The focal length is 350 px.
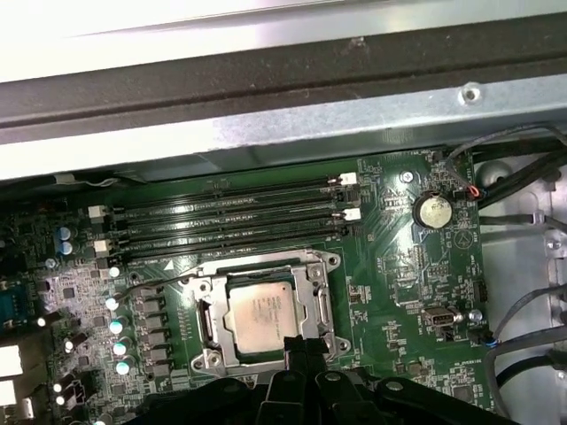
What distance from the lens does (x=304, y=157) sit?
0.20m

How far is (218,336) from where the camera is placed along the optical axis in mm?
218

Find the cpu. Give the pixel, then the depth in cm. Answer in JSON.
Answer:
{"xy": [261, 320], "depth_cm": 21.7}

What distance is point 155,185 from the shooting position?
0.22 m

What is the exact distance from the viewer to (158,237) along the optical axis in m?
0.22

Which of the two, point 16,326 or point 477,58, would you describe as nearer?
point 477,58

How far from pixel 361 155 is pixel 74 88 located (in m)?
0.18

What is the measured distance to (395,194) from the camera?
0.730 ft

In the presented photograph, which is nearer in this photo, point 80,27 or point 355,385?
point 355,385

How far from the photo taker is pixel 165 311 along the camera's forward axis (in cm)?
22.4

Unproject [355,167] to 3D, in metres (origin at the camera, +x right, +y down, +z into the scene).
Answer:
(0.045, -0.031, 0.221)

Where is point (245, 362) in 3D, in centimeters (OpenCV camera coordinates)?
(-2.4, 9.3, 22.2)

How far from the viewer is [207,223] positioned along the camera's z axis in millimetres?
220

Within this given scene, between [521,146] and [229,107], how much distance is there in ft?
0.80

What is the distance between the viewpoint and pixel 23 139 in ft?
0.23

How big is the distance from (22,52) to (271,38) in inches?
6.57

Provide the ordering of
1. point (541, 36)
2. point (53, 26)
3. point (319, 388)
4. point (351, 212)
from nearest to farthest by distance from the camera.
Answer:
point (541, 36) → point (319, 388) → point (351, 212) → point (53, 26)
